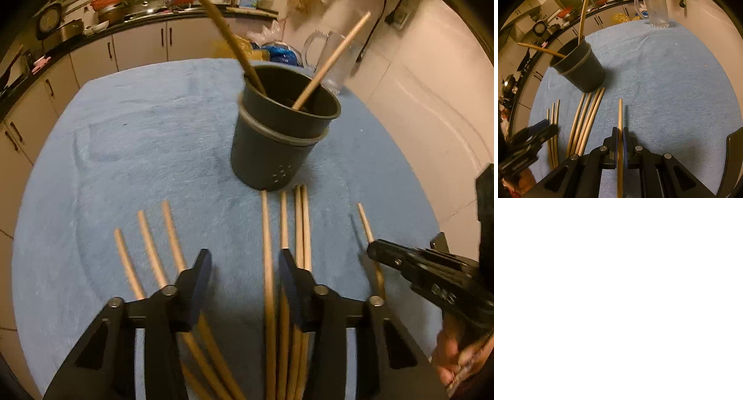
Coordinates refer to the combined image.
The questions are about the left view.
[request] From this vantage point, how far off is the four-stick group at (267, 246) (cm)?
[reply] 16.3 centimeters
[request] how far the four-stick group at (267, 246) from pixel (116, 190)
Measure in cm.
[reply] 16.3 centimeters
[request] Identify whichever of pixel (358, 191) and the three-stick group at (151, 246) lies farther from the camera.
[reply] pixel (358, 191)
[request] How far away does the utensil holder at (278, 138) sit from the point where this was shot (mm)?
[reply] 129 millimeters
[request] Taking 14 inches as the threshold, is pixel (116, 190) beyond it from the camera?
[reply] no
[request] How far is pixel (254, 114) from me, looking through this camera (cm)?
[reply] 12.6 centimeters
